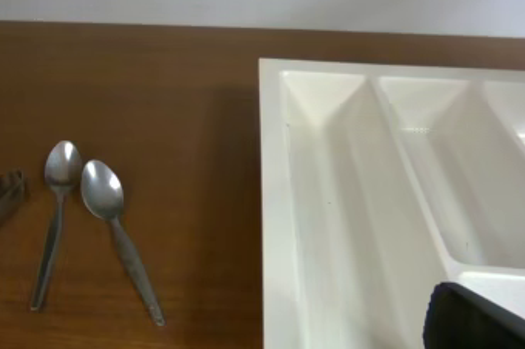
### What forward advance puts the fingertips level with the utensil at pixel column 62, row 167?
Options: 1073 mm | 2195 mm | 525 mm | 257 mm
257 mm

### What's the lateral misalignment of the utensil at pixel column 62, row 167 relative to the jaws?
Options: right by 98 mm | left by 98 mm
left by 98 mm

